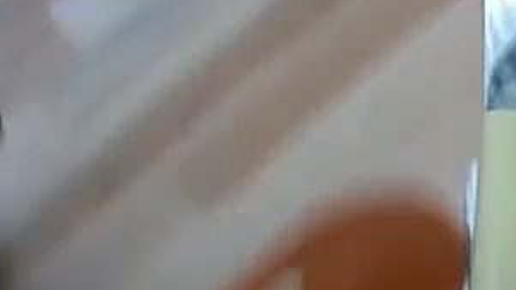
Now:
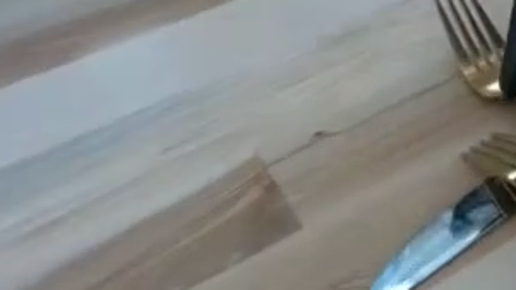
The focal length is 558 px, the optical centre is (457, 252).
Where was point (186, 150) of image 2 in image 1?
out of view
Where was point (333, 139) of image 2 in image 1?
out of view
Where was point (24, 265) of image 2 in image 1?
out of view
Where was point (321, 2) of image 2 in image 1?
out of view
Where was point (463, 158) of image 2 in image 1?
out of view
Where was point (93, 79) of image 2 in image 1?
out of view
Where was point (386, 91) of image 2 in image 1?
out of view
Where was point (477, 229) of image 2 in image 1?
out of view
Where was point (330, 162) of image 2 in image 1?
out of view
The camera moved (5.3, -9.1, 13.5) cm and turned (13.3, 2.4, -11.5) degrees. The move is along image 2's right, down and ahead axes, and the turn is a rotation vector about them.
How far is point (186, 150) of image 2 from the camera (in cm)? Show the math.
Match in image 1: out of view, so can't triangulate
Depth by eye: about 21.2 cm
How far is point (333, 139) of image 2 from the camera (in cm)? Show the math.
Match in image 1: out of view, so can't triangulate
Depth by eye: about 21.5 cm
